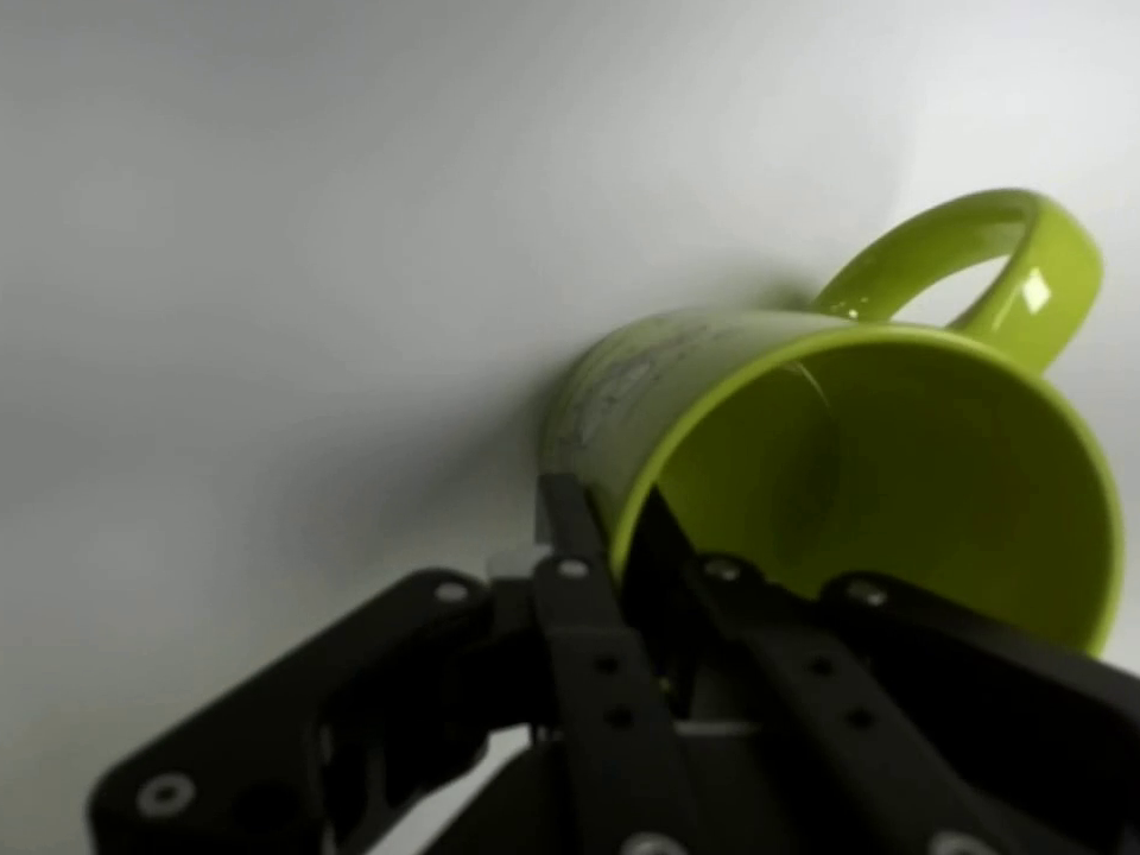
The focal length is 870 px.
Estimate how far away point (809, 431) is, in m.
0.22
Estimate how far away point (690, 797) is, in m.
0.08
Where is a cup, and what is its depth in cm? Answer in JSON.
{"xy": [854, 441], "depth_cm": 21.3}
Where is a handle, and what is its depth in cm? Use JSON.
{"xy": [992, 223], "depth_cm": 17.2}
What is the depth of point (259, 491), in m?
0.23
